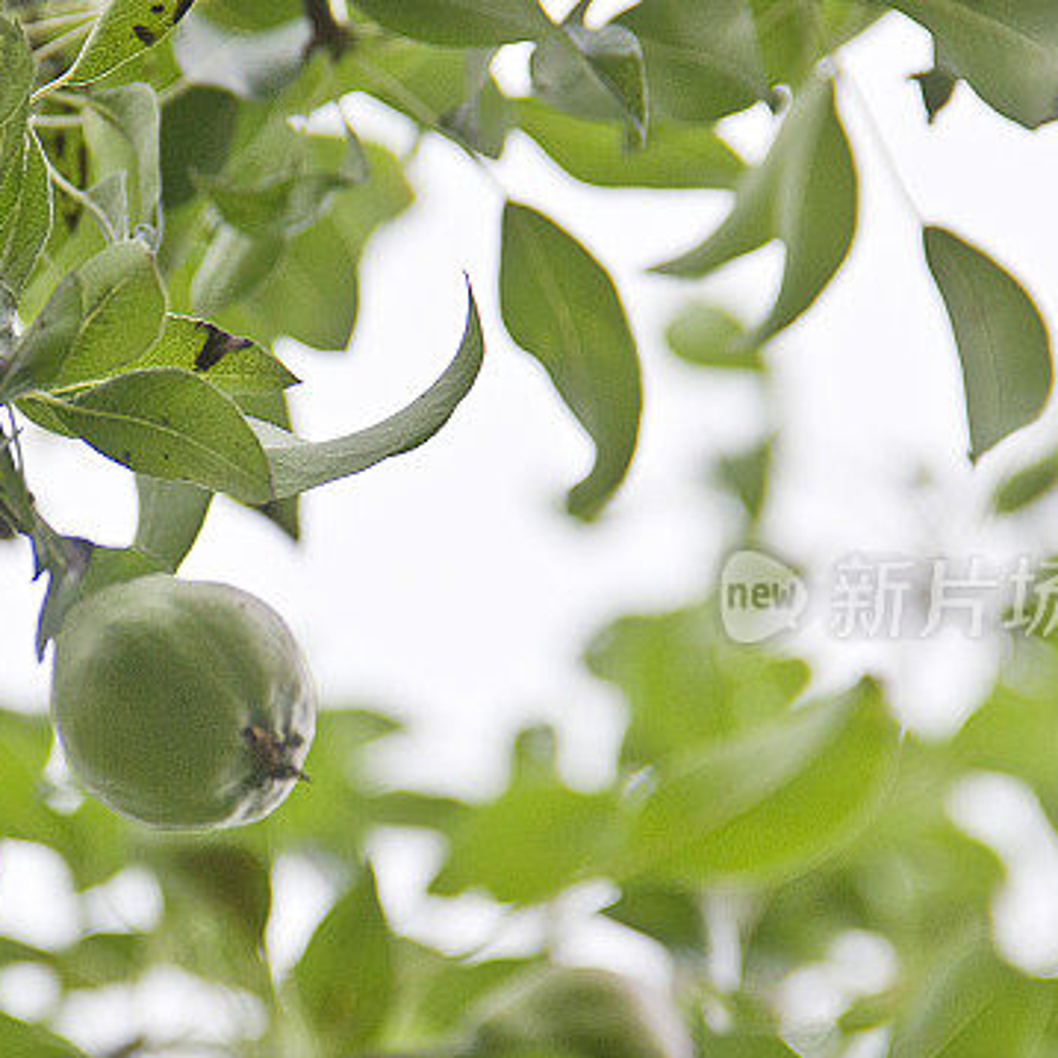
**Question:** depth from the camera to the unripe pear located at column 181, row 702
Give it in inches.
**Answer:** 16.5

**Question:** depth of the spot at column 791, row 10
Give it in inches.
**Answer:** 22.8

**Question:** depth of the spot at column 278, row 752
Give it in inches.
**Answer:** 17.0

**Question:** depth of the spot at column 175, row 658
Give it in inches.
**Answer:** 16.5

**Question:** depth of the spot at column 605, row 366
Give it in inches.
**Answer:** 21.3

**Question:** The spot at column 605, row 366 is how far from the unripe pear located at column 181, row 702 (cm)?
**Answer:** 16.4

